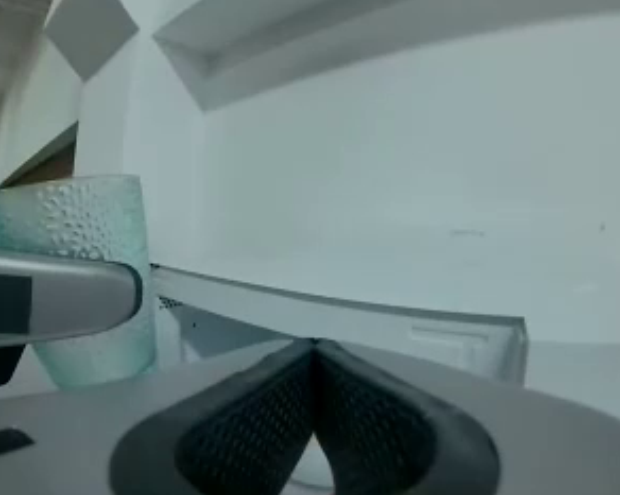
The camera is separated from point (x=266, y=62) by 57.3 cm.
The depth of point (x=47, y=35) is 64.5 cm.
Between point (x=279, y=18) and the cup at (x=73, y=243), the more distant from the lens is point (x=279, y=18).
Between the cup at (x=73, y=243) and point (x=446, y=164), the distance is 41.6 cm.
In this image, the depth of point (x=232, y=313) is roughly 25.0 cm.
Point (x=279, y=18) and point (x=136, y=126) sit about 36.6 cm from each other.
